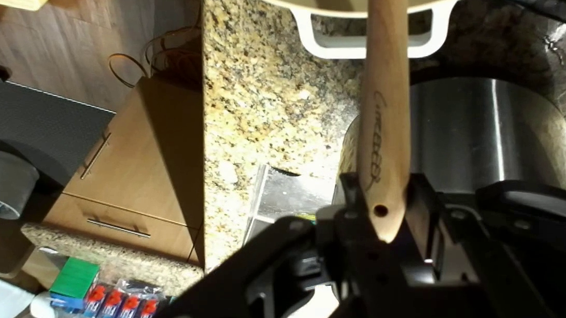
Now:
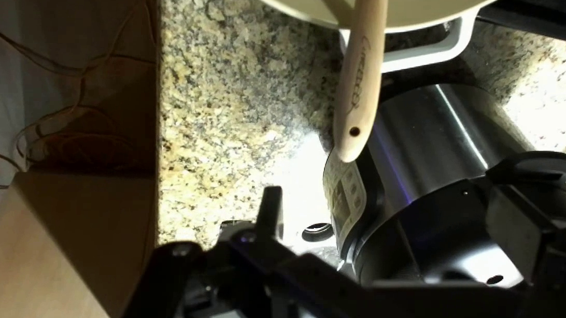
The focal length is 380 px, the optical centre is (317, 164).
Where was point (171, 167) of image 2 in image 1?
[213, 104]
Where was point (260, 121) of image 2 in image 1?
[294, 78]
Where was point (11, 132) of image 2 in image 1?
[142, 40]
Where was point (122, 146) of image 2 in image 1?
hidden
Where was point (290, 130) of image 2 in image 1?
[323, 93]
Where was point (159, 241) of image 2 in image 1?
[206, 167]
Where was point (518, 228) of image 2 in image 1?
on the gripper
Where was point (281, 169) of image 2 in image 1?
[313, 129]
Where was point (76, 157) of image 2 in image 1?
[189, 73]
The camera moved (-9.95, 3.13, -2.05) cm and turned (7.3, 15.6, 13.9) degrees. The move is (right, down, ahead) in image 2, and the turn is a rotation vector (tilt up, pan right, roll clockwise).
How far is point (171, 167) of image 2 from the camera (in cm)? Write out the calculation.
In image 1: (213, 104)
Lens distortion: small
With the camera's turn undone = (213, 104) rotated by (-7.3, -15.6, -13.9) degrees = (85, 192)
Disparity in x = 85 − 171 = -86 px
Pixels from centre = 85 − 317 = -232 px
Depth = (focal length × move right − pixels from centre × move ahead) ÷ disparity = (380 × (-9.95) − (-232) × (-2.05)) ÷ (-86) = (-3781 − 475.6) ÷ (-86) = -4256.6 ÷ (-86) = 49.5 cm
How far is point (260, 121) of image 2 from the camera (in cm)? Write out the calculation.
In image 1: (294, 78)
Lens distortion: small
With the camera's turn undone = (294, 78) rotated by (-7.3, -15.6, -13.9) degrees = (173, 145)
Disparity in x = 173 − 260 = -87 px
Pixels from centre = 173 − 317 = -144 px
Depth = (focal length × move right − pixels from centre × move ahead) ÷ disparity = (380 × (-9.95) − (-144) × (-2.05)) ÷ (-87) = (-3781 − 295.2) ÷ (-87) = -4076.2 ÷ (-87) = 46.9 cm
